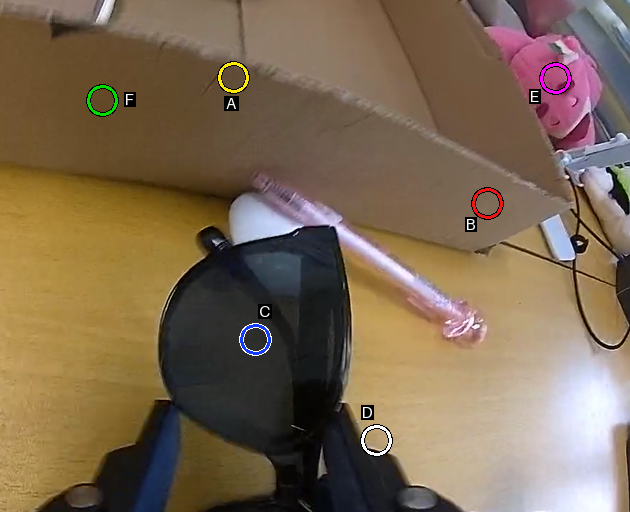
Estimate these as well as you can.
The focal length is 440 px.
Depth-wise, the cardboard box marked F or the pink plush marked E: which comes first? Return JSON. {"result": "cardboard box"}
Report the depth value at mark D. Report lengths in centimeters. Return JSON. {"result_cm": 18}
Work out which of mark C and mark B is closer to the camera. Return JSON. {"result": "mark C"}
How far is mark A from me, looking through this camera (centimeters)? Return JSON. {"result_cm": 11}
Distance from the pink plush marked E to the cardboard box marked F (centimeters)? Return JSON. {"result_cm": 54}
